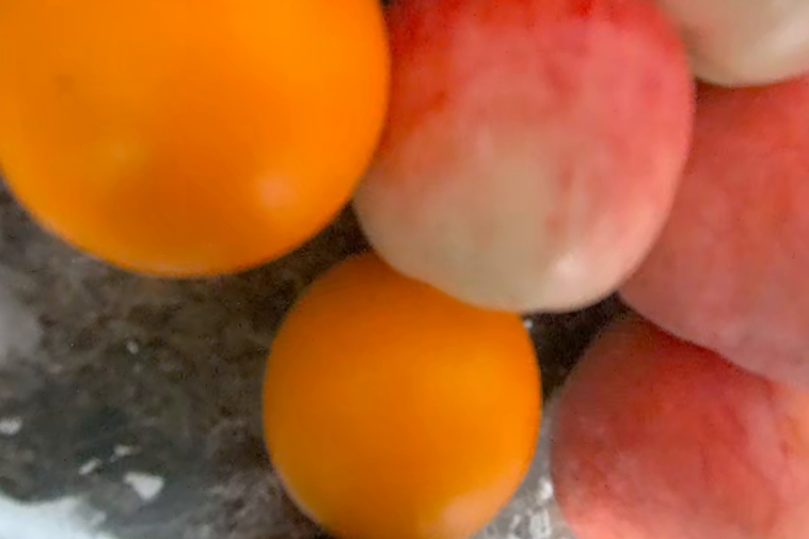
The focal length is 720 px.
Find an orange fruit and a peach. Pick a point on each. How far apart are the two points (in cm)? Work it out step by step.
Orange fruit: at (402, 378), depth ≈ 7.7 cm
Peach: at (800, 267), depth ≈ 8.1 cm
Offset in the image plane ≈ 4.7 cm
Depth offset = 8.1 − 7.7 = 0.4 cm
Distance = √(offset in the image plane² + depth offset²) = √(4.7² + 0.4²) = 4.7 cm
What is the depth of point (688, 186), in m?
0.085
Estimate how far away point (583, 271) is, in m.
0.068
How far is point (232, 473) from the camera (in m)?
0.104
